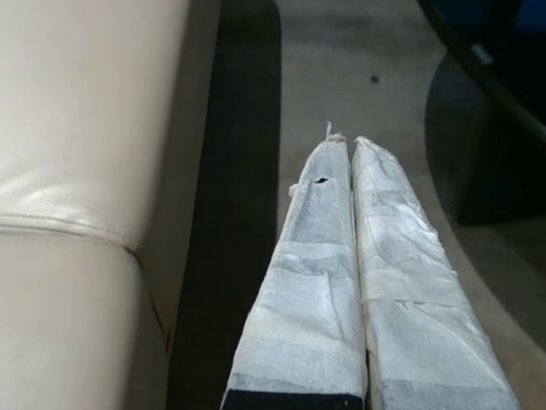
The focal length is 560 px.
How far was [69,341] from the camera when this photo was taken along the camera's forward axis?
352 millimetres

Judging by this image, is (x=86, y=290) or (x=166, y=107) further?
(x=166, y=107)

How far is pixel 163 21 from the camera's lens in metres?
0.524

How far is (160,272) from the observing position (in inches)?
19.51

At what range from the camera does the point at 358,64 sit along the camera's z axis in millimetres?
1145

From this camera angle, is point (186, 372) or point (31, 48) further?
point (186, 372)

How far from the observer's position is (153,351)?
18.44 inches

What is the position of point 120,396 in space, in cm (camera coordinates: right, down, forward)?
(-9.2, 11.7, 34.5)

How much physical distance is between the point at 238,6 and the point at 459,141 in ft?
1.938

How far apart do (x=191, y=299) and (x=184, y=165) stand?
12.38 inches

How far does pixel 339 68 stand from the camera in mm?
1137

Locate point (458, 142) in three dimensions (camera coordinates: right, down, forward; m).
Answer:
(0.354, -0.119, 1.027)

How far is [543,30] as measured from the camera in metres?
0.537

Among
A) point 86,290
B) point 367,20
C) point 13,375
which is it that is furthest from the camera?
point 367,20

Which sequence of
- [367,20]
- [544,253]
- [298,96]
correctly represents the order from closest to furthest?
[544,253] < [298,96] < [367,20]

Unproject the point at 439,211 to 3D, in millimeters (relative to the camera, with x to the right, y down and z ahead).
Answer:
(285, 12, 932)

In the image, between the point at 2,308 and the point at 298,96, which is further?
the point at 298,96

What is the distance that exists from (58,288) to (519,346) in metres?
0.677

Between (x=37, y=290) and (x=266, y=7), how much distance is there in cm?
102.4

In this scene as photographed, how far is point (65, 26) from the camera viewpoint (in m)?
0.506

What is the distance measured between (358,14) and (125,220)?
99.2cm

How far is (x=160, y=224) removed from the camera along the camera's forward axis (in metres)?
0.450

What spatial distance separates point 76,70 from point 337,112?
2.175ft
